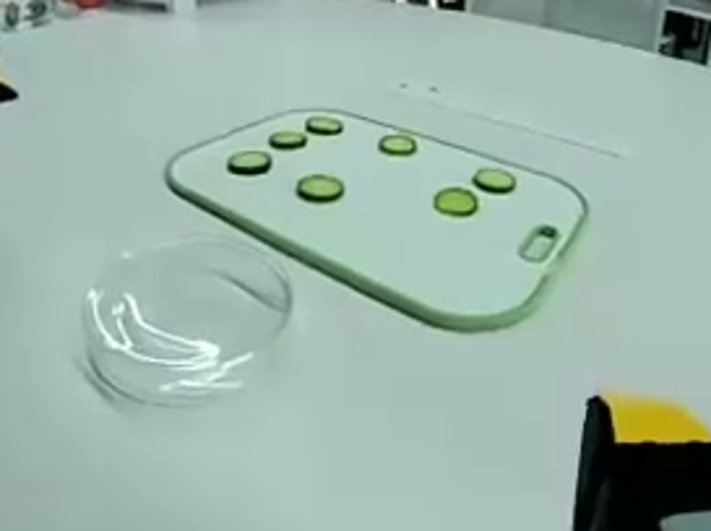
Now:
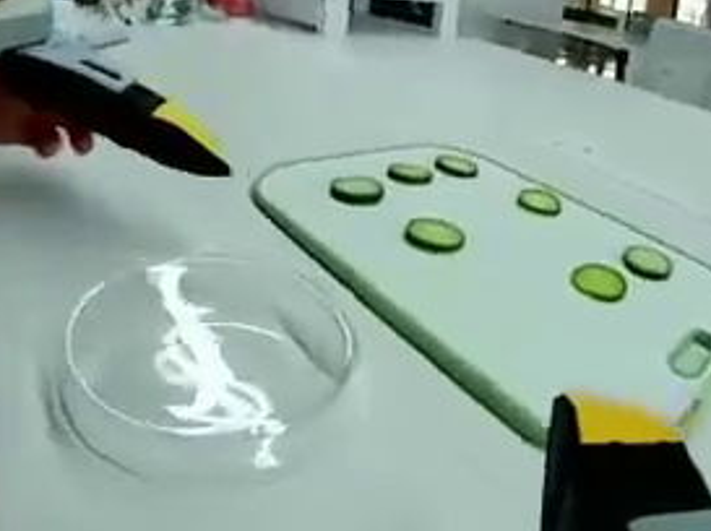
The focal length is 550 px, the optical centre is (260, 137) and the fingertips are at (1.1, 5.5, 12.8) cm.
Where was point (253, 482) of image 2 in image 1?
[235, 398]
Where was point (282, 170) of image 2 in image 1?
[185, 156]
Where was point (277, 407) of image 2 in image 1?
[239, 345]
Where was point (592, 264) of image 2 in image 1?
[449, 188]
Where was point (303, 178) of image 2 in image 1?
[204, 160]
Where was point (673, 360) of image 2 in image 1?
[523, 251]
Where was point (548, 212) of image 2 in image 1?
[406, 152]
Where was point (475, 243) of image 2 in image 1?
[352, 189]
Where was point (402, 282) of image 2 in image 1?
[303, 229]
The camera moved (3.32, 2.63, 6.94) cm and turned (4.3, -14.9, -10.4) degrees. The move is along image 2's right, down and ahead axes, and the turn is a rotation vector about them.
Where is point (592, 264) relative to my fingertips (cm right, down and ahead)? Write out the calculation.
Match in image 1: (449, 188)
Lens distortion: too large to triangulate
Depth ≈ 26.2 cm
Right of the camera ≈ 18.7 cm
Down from the camera ≈ 7.1 cm
Offset = (right, down, depth) - fingertips = (18.7, 7.1, 26.2) - (1.1, 5.5, 12.8) = (17.6, 1.6, 13.4) cm
Between the fingers? no
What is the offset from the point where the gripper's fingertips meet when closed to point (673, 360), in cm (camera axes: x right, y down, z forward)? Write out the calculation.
Match in image 1: (523, 251)
Lens distortion: too large to triangulate
Depth ≈ 18.1 cm
Right of the camera ≈ 18.7 cm
Down from the camera ≈ 10.1 cm
Offset = (right, down, depth) - fingertips = (18.7, 10.1, 18.1) - (1.1, 5.5, 12.8) = (17.6, 4.6, 5.3) cm
Between the fingers? no
